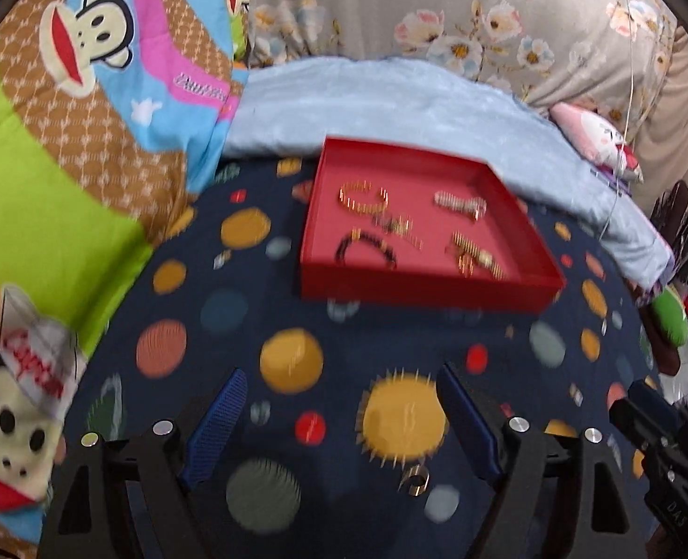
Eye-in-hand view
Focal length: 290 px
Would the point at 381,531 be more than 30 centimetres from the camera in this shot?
nope

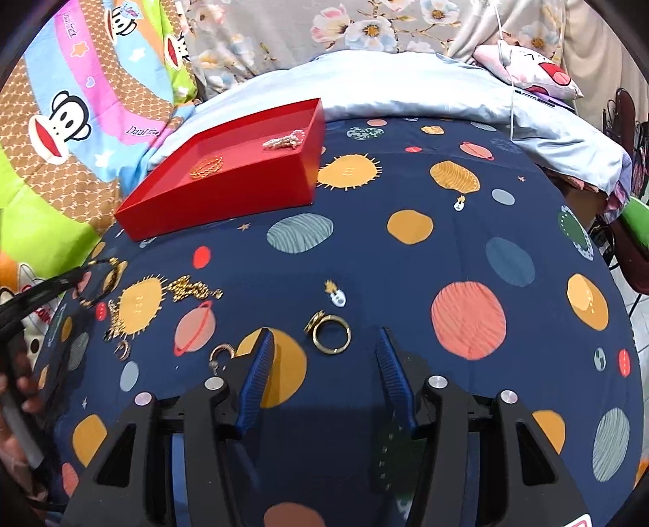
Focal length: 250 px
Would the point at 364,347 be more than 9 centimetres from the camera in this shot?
yep

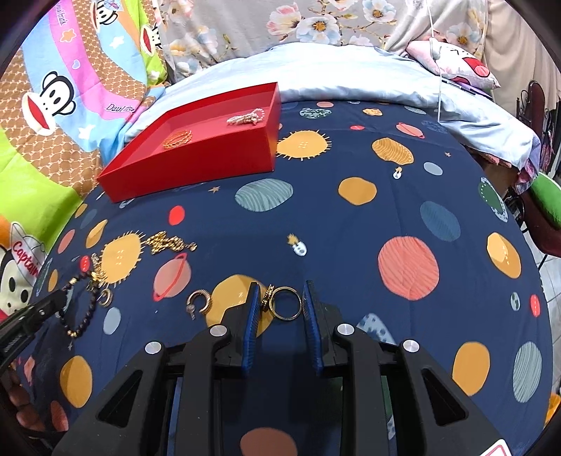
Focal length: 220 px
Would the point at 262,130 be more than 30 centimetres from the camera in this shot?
nope

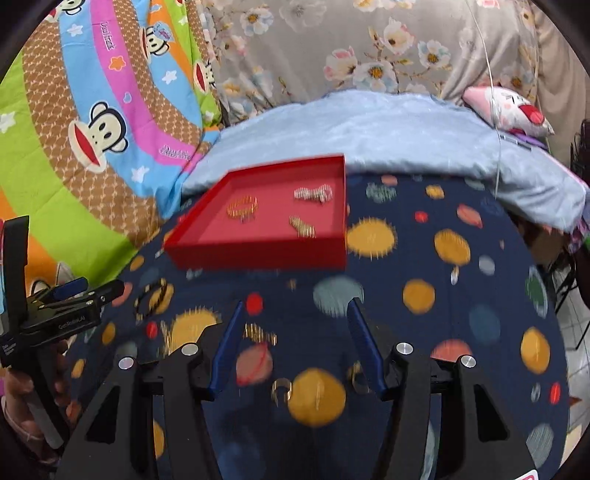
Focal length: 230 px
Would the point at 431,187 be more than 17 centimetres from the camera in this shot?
yep

